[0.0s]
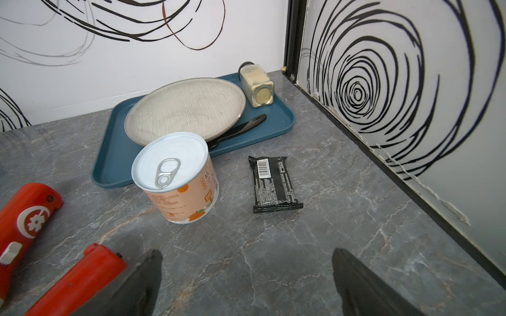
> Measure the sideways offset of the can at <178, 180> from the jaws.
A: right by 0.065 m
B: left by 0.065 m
B
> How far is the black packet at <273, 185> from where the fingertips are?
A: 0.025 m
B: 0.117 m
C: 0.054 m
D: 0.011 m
B
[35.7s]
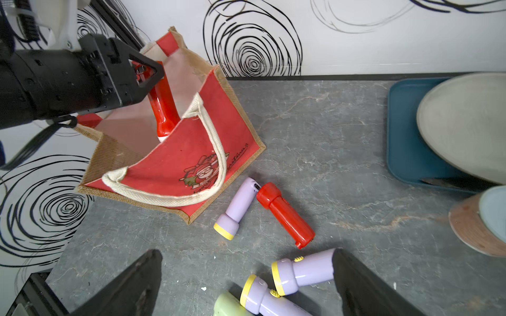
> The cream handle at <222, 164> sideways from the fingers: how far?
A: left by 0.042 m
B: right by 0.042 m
A
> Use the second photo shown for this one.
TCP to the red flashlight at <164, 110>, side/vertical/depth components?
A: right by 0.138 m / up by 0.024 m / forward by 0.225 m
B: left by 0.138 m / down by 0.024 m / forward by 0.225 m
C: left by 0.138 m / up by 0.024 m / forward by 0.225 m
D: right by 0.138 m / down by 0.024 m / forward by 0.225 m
C
